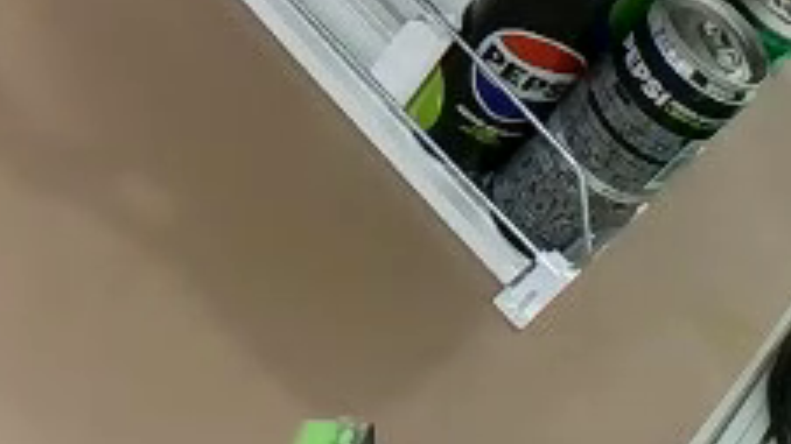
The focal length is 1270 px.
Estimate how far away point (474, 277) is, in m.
0.550
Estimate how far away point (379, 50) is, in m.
0.607
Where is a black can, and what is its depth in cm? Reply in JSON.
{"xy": [691, 64], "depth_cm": 48.8}
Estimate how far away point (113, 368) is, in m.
0.419
